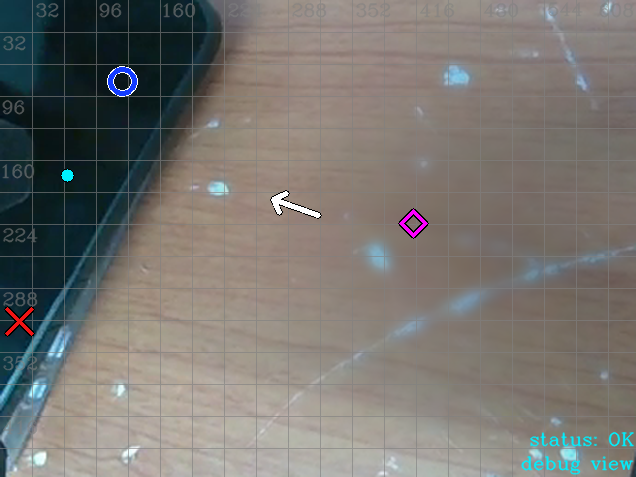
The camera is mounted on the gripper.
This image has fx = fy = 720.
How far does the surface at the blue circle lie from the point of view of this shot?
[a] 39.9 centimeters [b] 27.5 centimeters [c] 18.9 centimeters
[c]
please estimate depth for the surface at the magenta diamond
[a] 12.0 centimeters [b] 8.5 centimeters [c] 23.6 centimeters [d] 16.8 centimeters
[d]
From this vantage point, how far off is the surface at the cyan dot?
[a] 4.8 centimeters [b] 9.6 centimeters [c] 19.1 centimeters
[c]
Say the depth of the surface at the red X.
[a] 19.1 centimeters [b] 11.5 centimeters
[a]
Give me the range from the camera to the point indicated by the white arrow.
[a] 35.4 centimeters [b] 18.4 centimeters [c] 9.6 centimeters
[b]
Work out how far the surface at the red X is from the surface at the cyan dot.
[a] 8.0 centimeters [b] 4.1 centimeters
[b]
